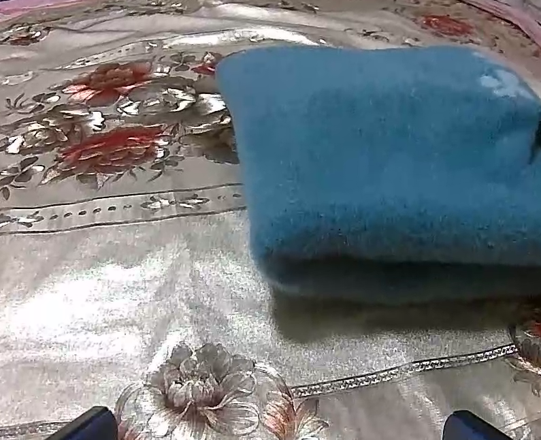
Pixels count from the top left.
Please compute the straight-line distance between the folded teal garment near column 413, row 170 and the surface at column 282, row 416. Tell me briefly.
Around 142mm, point to point.
How far is the bedspread near column 17, row 299 from me, looking through this camera? Tell me briefly.
It's about 264mm away.
Which is farther away in this picture, the folded teal garment near column 413, row 170 or the surface at column 495, row 73? Tell me briefly.
That's the surface at column 495, row 73.
Estimate the true distance between the bedspread near column 17, row 299 and the surface at column 515, row 80. Tell me briefly.
Just about 361mm.
Camera distance of the surface at column 282, row 416? Tell me briefly.
I'd say 217mm.
Let me know the depth of the surface at column 515, row 80. Tell me briefly.
331mm or so.
What's the 3D distance the surface at column 495, row 73 to the surface at column 221, row 347? Tell me briefly.
~275mm
Where along the depth axis is the surface at column 40, row 287, counting from the camera? Tell me briefly.
It's roughly 273mm from the lens.
